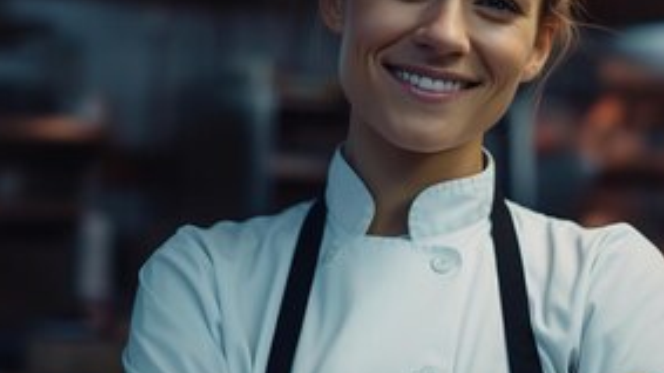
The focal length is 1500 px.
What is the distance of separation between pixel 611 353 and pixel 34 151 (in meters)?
5.26

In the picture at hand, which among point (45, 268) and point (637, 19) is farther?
point (45, 268)

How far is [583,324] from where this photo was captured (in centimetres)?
163

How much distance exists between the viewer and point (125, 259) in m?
7.23

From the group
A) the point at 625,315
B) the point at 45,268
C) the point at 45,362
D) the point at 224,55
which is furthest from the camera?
the point at 224,55

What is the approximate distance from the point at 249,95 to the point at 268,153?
0.30 metres

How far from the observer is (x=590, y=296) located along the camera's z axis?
1.62m

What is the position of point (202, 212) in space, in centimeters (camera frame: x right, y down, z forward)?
(-62, 12, 733)

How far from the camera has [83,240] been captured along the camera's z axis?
682cm

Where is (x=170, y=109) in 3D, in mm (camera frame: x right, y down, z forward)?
(-809, -389, 7589)

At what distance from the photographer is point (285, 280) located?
66.8 inches

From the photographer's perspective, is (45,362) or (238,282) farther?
(45,362)

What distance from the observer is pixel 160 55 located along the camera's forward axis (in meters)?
7.65

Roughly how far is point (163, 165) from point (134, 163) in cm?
15

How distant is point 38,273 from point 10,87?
79cm

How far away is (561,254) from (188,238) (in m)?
0.42

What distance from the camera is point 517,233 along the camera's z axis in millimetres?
1713

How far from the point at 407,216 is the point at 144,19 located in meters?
6.07

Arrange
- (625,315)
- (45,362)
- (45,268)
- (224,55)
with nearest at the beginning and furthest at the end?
1. (625,315)
2. (45,362)
3. (45,268)
4. (224,55)

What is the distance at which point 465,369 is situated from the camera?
1607mm

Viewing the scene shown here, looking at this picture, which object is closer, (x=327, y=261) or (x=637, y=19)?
(x=327, y=261)

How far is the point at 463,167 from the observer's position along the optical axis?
1.71 meters

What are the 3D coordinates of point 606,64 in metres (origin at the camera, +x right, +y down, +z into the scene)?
(1.48, -0.66, 8.05)
